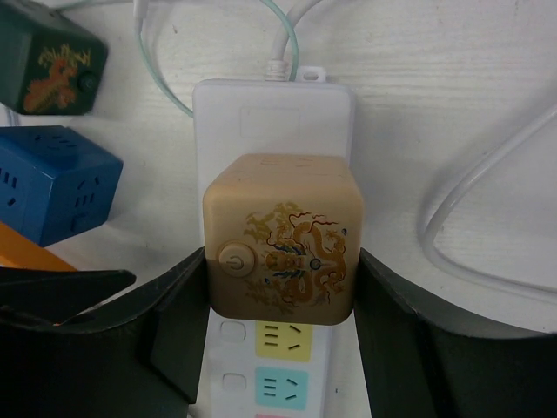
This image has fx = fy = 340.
Find the distance between the surface at 279,381 and the camera. Roughly is fine. Tell me briefly. -> 216 mm, roughly.
Say the depth of the surface at 468,21. Roughly is fine. Answer in a sentence. -> Its depth is about 175 mm.
The surface at 280,225 is how far from the camera? Roughly is fine. Answer in a sentence. -> I'd estimate 114 mm.
Depth check: is the surface at 19,293 in front of the surface at 318,220 from the camera's point of view? Answer yes or no. -> no
